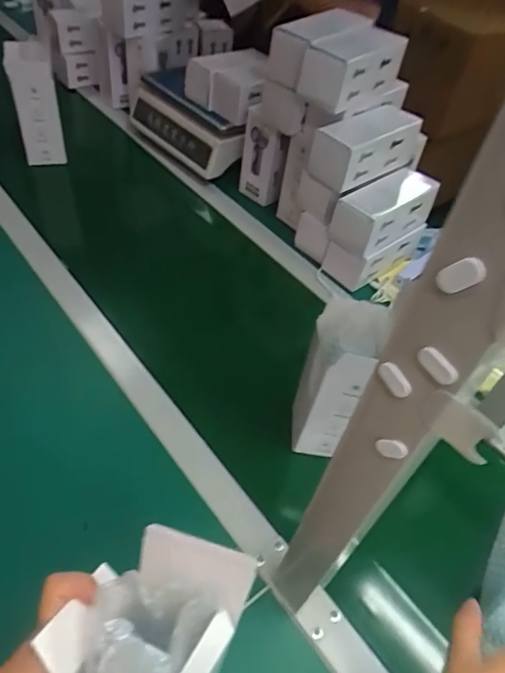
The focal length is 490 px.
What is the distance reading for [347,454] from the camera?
0.29 metres

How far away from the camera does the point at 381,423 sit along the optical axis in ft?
0.82

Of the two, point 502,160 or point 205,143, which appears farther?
point 205,143

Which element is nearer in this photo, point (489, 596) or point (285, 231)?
point (489, 596)

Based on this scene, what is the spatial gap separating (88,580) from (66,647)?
39 mm

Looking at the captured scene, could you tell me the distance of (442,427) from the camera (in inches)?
8.62

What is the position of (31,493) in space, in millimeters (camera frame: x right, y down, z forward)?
(-257, 183, 562)

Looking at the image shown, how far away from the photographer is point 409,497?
924 mm

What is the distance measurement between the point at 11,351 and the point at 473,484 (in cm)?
78.2

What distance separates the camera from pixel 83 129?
101.1 centimetres

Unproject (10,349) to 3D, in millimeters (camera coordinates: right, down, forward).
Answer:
(-331, 18, 665)

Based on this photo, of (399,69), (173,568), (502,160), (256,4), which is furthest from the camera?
(256,4)

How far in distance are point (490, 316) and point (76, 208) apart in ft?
3.46

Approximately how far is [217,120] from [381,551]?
35.56 inches

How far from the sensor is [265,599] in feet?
1.59

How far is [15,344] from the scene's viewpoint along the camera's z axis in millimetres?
665

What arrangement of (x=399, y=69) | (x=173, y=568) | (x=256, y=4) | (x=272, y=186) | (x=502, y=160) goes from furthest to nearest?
(x=256, y=4) > (x=272, y=186) > (x=399, y=69) > (x=173, y=568) > (x=502, y=160)

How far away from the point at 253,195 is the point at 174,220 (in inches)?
8.58

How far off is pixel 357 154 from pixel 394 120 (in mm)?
191

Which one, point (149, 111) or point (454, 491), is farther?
point (149, 111)

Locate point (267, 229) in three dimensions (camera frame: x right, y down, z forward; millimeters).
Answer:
(28, -206, 942)

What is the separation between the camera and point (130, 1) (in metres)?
1.01

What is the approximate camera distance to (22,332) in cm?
67.7
